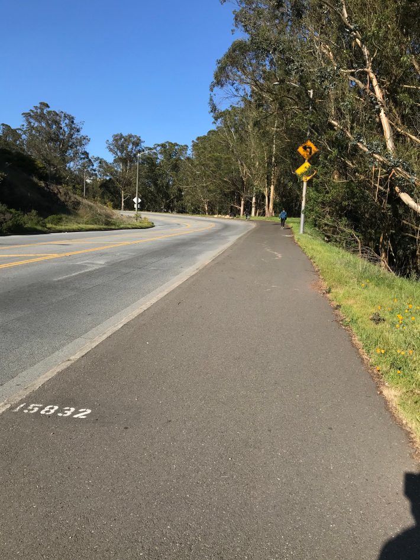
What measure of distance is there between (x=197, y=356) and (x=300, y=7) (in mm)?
22536

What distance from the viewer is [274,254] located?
605 inches

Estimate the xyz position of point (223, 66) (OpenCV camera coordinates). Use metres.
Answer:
(0.93, -15.00, 28.19)

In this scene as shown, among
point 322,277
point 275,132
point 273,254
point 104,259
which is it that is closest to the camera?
point 322,277

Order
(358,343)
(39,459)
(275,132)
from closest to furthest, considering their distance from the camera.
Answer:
(39,459) < (358,343) < (275,132)

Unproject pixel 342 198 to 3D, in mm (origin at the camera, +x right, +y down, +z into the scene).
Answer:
(6755, -4186, 20531)

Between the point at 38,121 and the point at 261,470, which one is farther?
the point at 38,121

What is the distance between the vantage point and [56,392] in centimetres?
376

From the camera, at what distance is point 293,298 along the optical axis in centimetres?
788

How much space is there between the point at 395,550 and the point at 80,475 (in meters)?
1.91

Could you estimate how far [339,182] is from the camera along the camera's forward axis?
1925cm

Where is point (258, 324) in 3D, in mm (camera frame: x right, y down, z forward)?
(730, 667, 6082)

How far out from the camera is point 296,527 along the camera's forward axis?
7.47 ft

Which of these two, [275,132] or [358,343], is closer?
[358,343]

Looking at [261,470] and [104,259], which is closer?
[261,470]

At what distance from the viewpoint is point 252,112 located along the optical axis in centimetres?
2823

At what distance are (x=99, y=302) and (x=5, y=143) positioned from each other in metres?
50.5

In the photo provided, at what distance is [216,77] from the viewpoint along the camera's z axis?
29.2m

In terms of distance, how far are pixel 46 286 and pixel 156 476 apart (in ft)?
21.3

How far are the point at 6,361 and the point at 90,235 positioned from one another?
20.1 meters

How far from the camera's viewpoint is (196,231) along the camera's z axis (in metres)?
29.2

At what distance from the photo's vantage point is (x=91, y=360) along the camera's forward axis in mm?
4527

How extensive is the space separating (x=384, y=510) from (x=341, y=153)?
58.4 feet
